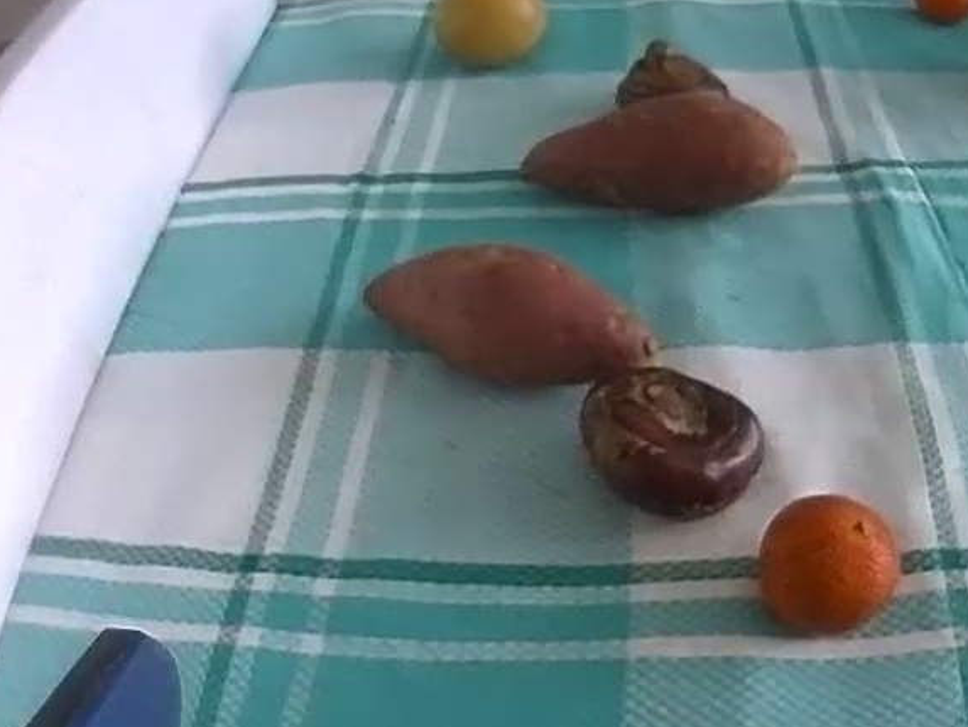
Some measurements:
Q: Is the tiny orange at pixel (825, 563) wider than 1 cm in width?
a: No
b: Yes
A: b
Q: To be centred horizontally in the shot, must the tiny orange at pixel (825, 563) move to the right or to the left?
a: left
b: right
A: a
